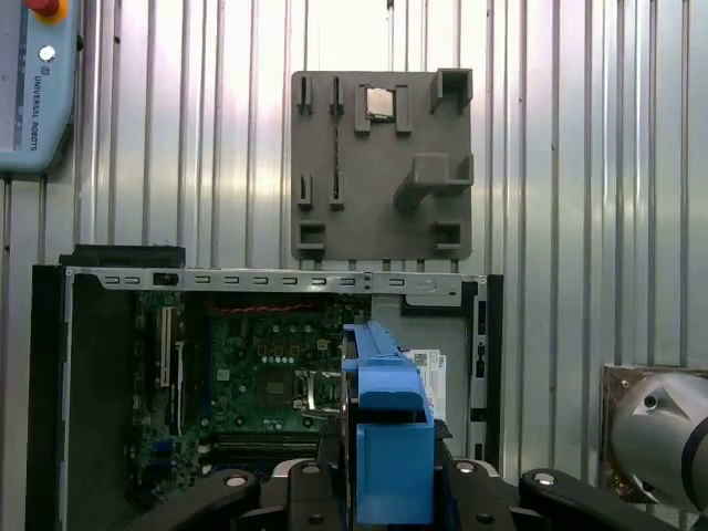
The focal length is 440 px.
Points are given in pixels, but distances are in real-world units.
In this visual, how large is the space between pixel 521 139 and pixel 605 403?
326 mm

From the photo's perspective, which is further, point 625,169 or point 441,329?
point 625,169

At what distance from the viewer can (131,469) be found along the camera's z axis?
47.5 centimetres

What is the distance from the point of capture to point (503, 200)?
0.519 metres

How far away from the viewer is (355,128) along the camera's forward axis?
0.495 m

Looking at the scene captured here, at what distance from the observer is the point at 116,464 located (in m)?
0.448

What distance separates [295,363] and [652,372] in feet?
1.357

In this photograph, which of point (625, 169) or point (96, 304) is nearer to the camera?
point (96, 304)

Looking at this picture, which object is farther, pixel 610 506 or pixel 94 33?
pixel 94 33

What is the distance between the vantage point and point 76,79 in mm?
501

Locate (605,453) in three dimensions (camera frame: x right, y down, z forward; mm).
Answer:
(298, 214, 510)

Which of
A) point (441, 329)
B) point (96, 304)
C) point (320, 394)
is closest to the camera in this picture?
point (441, 329)

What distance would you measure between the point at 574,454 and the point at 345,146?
45.0 centimetres

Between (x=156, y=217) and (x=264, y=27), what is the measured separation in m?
0.257

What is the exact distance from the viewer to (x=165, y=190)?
0.507m

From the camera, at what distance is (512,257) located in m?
0.516

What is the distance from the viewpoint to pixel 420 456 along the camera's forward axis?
116 millimetres

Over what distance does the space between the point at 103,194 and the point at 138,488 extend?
330 mm

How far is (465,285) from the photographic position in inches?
13.48

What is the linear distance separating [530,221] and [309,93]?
29.4 cm

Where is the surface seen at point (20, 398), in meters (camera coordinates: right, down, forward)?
(-0.380, 0.147, 0.499)

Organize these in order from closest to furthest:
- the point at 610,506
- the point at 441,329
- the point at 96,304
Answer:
the point at 610,506 → the point at 441,329 → the point at 96,304

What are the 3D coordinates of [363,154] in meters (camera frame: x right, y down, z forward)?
(0.014, -0.134, 0.505)
